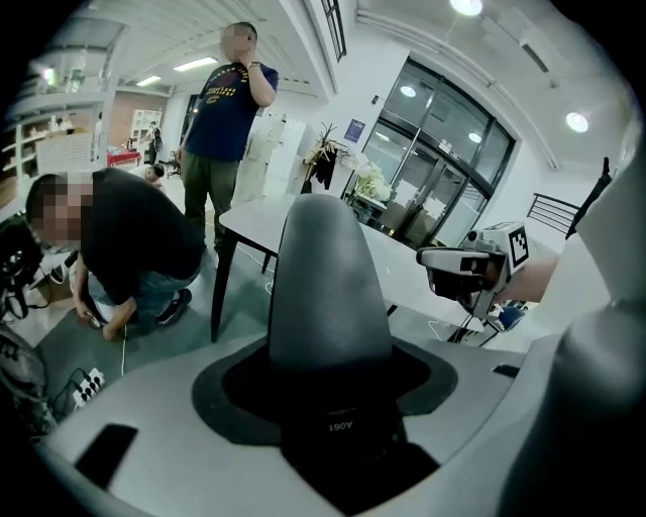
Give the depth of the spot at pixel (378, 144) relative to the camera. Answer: 284 cm
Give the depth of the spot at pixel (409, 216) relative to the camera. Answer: 344 cm
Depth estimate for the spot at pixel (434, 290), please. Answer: 24 cm
